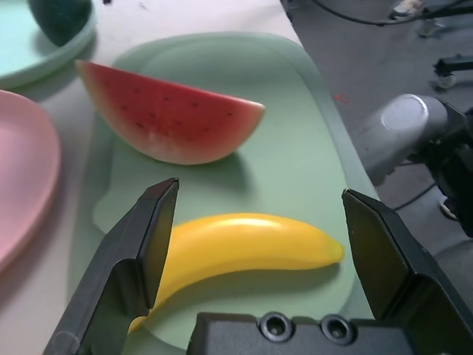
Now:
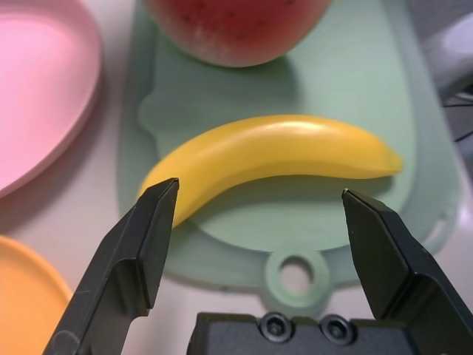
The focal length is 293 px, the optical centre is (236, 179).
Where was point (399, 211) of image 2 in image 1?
[349, 297]
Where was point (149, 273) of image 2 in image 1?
on the gripper
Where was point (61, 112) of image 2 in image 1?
[14, 214]
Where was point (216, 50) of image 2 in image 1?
[169, 151]
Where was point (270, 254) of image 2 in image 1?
out of view
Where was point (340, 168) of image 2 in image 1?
[286, 261]
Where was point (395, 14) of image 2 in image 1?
[328, 110]
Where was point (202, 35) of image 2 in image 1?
[155, 139]
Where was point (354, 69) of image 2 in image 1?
[297, 159]
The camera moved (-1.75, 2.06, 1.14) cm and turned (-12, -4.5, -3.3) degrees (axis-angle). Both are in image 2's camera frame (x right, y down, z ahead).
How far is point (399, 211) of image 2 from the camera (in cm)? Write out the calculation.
In image 1: (349, 297)
Lens distortion: small
With the camera's turn undone = (349, 297) rotated by (12, 4.5, 3.3) degrees = (363, 240)
Disparity in x = 363 − 399 = -36 px
Pixels from centre = 363 − 236 = 127 px
Depth = (focal length × move right − pixels from centre × move ahead) / disparity = (293 × (-1.75) − 127 × 1.14) / (-36) = (-512.75 − 144.78) / (-36) = -657.53 / (-36) = 18.3 cm
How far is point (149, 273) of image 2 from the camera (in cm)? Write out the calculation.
In image 1: it moves with the camera, so can't triangulate
Depth by eye ≈ 8.7 cm
